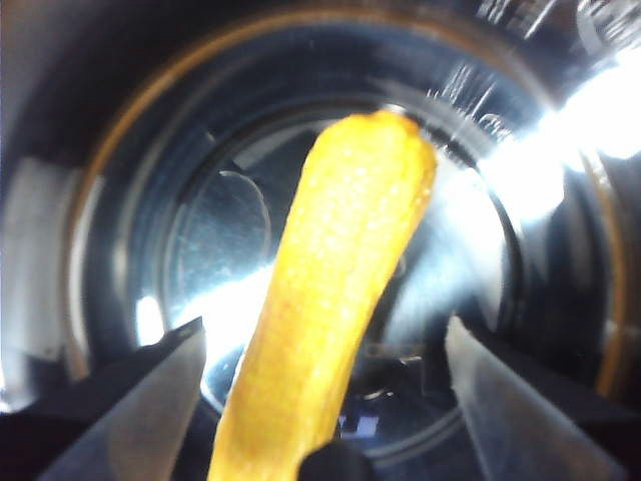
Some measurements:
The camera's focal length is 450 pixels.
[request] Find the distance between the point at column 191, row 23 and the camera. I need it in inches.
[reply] 5 in.
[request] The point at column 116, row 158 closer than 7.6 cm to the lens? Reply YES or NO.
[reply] NO.
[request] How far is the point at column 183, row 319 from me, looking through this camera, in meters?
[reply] 0.18 m.
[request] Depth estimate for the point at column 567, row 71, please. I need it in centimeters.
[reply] 12 cm.
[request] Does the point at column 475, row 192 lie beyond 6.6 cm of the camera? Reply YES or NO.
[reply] YES.
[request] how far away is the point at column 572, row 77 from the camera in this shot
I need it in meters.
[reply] 0.12 m.
